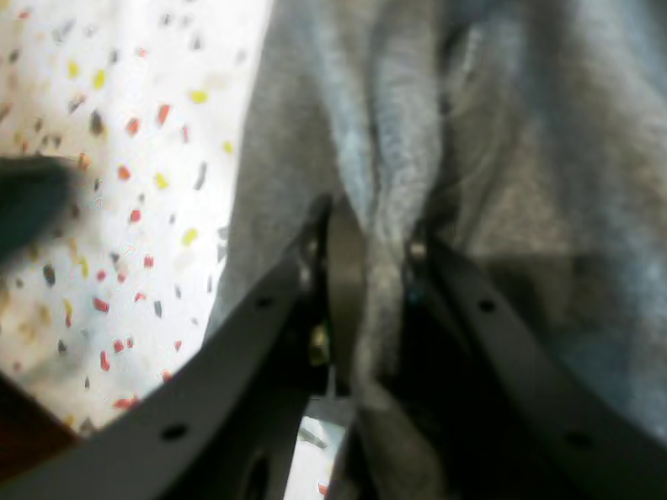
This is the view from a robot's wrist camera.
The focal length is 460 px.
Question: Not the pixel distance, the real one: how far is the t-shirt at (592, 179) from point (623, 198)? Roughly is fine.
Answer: It's about 1 centimeter.

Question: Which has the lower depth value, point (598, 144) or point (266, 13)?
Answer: Point (598, 144) is nearer the lens.

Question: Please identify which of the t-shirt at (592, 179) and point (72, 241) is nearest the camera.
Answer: I'd say the t-shirt at (592, 179).

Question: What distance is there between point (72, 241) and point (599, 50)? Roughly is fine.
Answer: 30 centimeters or so.

